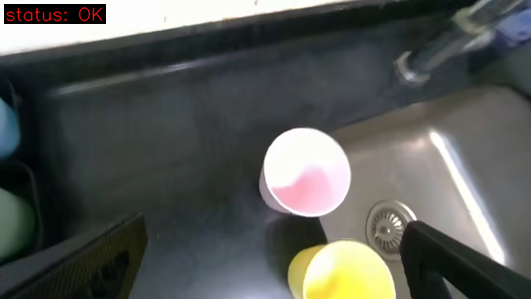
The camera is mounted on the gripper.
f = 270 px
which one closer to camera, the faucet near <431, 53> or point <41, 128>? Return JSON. {"value": "point <41, 128>"}
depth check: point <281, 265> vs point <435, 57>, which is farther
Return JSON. {"value": "point <435, 57>"}
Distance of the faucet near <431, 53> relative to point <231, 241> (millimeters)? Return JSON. {"value_mm": 348}
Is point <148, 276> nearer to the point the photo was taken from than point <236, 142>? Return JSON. {"value": true}
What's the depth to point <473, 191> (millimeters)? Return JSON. {"value_mm": 371}
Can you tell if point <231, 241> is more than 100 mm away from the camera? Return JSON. {"value": true}
